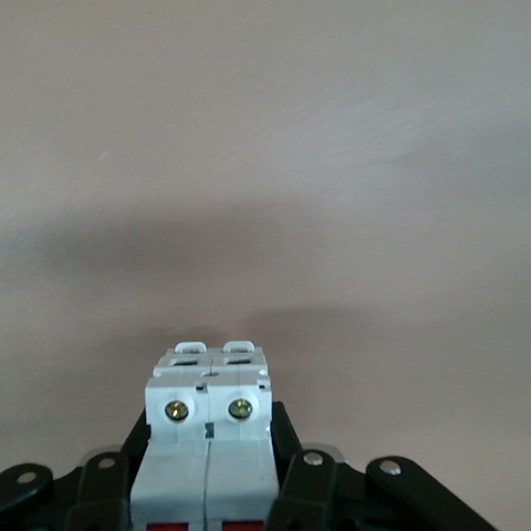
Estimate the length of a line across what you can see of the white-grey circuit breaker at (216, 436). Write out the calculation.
Actual size ≈ 3.6 cm
Edges: (151, 436), (271, 436)
Apparent size = 271 - 151 = 120 px
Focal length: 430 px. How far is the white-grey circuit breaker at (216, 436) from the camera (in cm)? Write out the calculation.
Depth = focal length × actual size / apparent size = 430 × 3.6 / 120 = 12.9 cm
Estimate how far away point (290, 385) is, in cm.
20.0
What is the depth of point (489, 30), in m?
0.172
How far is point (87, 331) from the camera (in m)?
0.198
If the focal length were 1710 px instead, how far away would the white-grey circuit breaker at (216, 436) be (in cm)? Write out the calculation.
Depth = focal length × actual size / apparent size = 1710 × 3.6 / 120 = 51.3 cm
